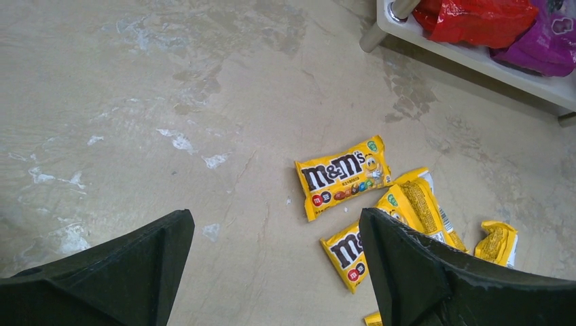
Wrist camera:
### Determine if the end effector, advanced 200 millimeters along its pointing direction, would still be short of the flipped packet at (339, 176). Answer yes or no.
no

### Determine if the end effector, advanced 100 millimeters along its pointing direction, would still be short of the red pouch at (486, 23). Answer yes or no.
yes

### Determine if the end effector, advanced 500 millimeters along its pointing direction, would still be short of the purple pouch at (541, 52). Answer yes or no.
no

### Determine if the end effector, advanced 700 millimeters along its pointing direction, would still be short of the metal leg at (375, 35). Answer yes or no.
no

### What's the lateral misalignment of the flipped packet at (339, 176) relative to the jaws?
right: 59 millimeters

### How far laterally do the gripper fingers have to travel to be aligned with the red pouch at (486, 23)?
right: 235 millimeters

### Which side would I find the metal leg at (375, 35) on relative to my fingers, left or right?
right

### Which direction, left or right, aligns the end effector with the purple pouch at (541, 52)?
right

